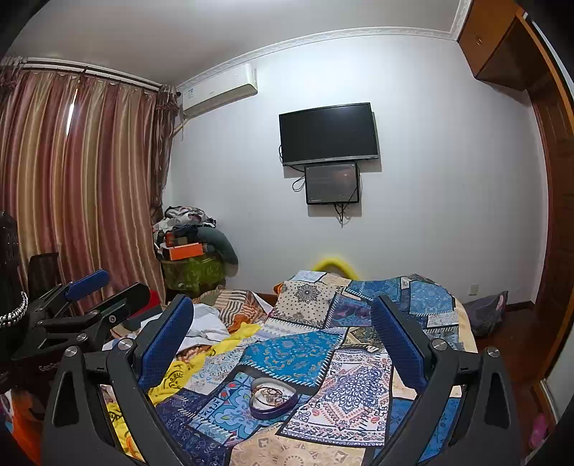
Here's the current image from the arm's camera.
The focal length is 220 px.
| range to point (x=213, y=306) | 1.269 m |
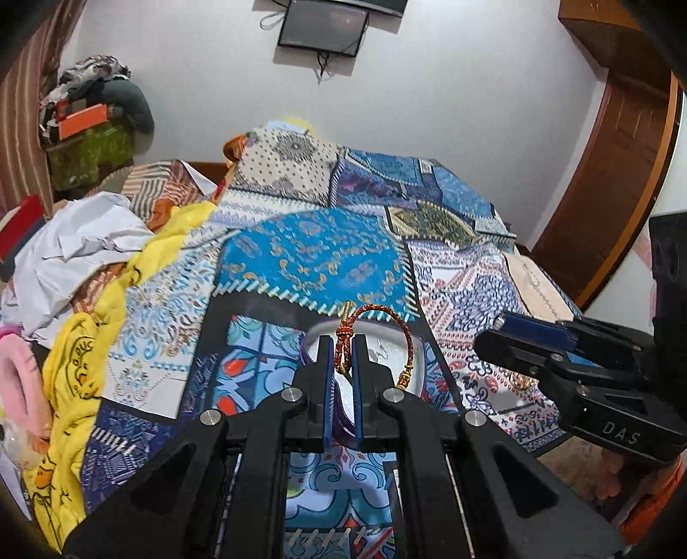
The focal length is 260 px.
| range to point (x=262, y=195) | 0.511 m |
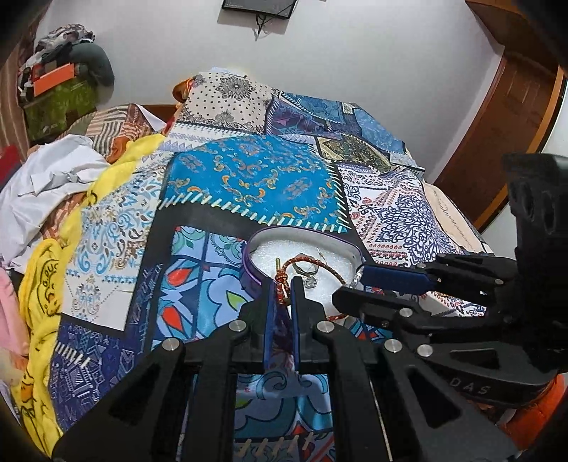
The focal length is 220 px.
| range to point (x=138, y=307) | 0.132 m |
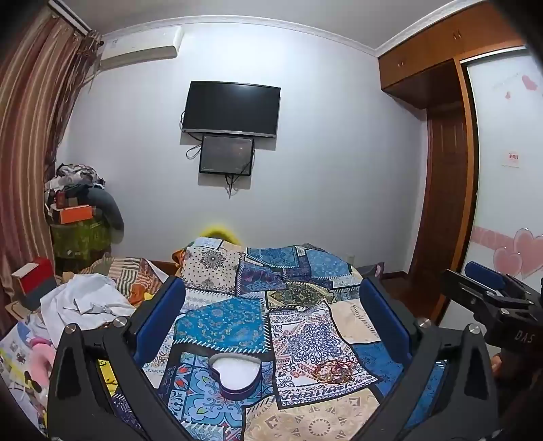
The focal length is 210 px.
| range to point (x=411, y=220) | 1.975 m |
